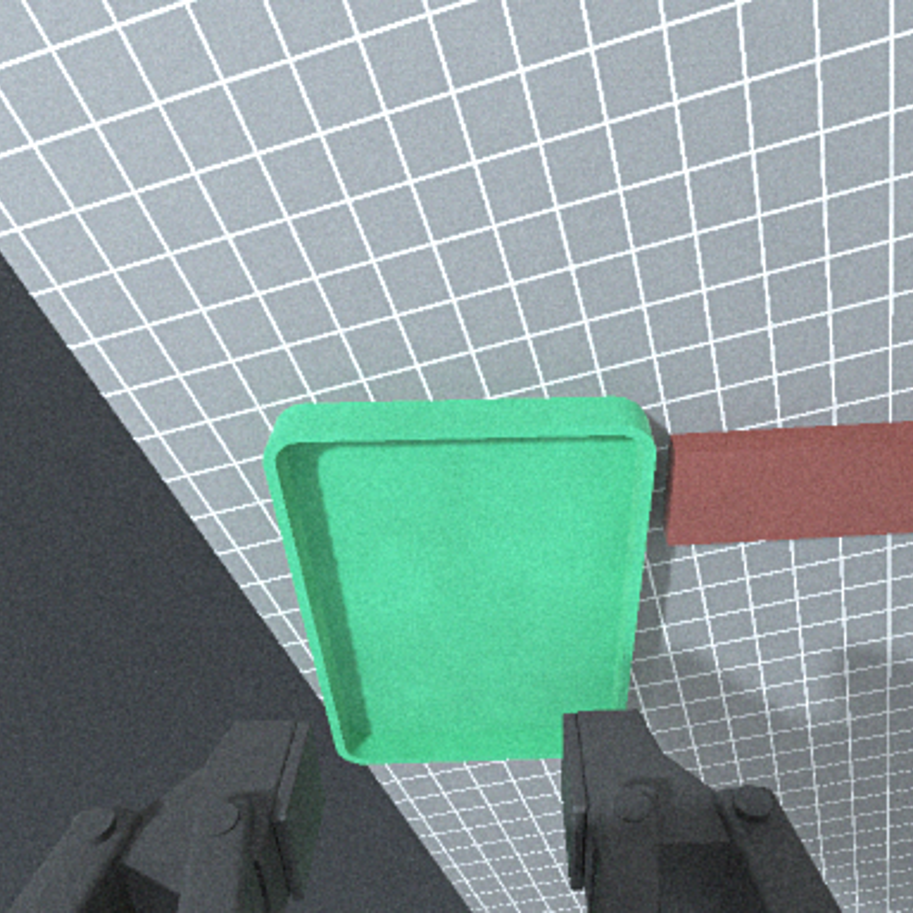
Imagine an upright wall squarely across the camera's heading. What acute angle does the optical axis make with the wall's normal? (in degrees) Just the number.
53
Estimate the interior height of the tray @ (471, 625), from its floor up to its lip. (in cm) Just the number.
0.9
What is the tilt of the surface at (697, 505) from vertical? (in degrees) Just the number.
90
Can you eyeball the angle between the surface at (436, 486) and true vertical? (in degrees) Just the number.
90
